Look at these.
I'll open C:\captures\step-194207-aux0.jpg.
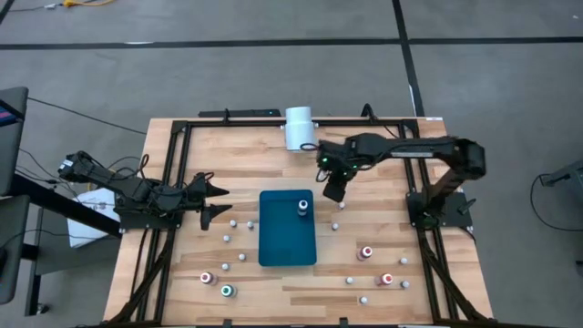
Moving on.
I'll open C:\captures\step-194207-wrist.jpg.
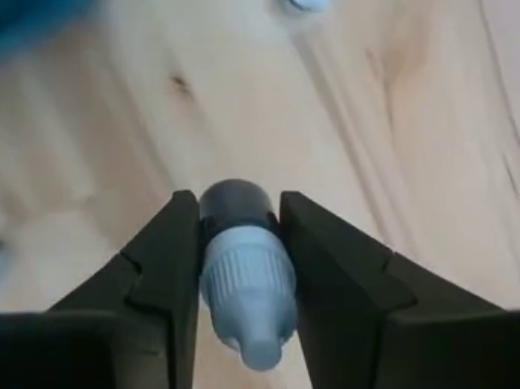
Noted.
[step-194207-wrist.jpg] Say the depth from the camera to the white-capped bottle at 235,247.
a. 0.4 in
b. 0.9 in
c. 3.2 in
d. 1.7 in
c.

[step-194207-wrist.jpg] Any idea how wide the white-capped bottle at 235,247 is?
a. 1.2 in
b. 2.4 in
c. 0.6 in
c.

